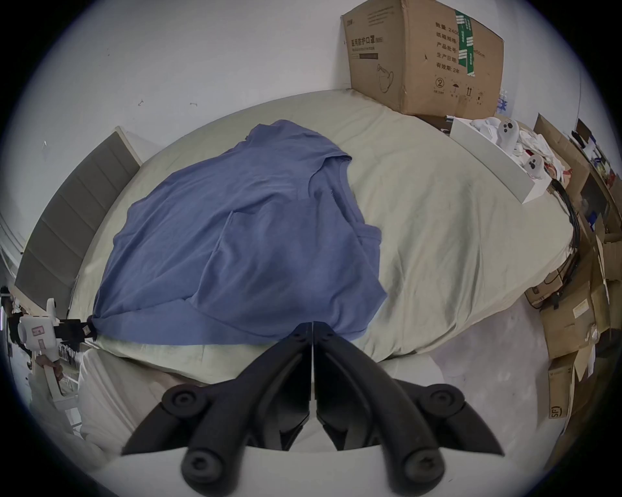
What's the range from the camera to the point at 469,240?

~19.0 cm.

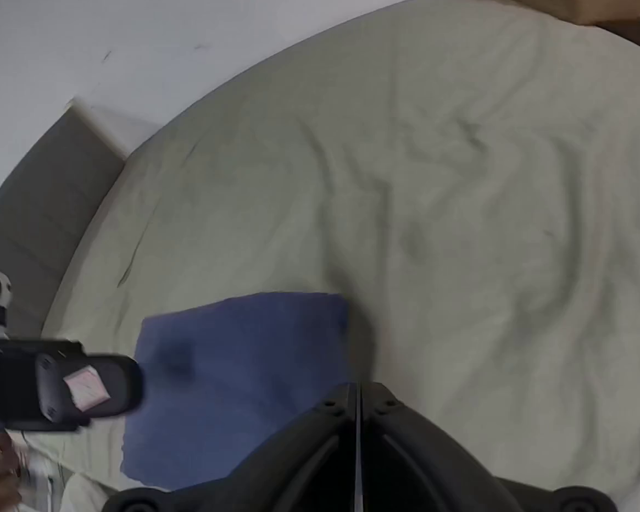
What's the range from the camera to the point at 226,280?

~33.7 cm.

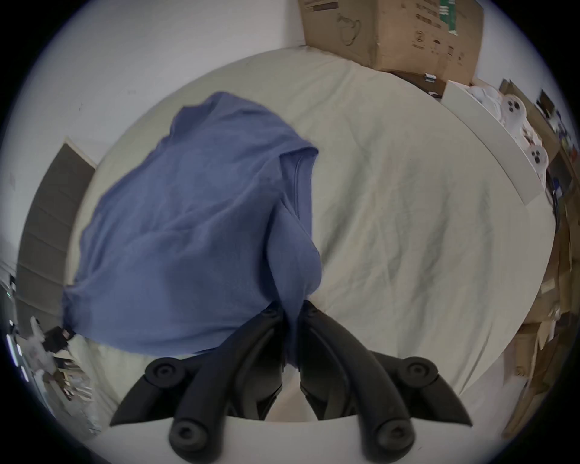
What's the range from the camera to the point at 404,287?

~11.5 cm.

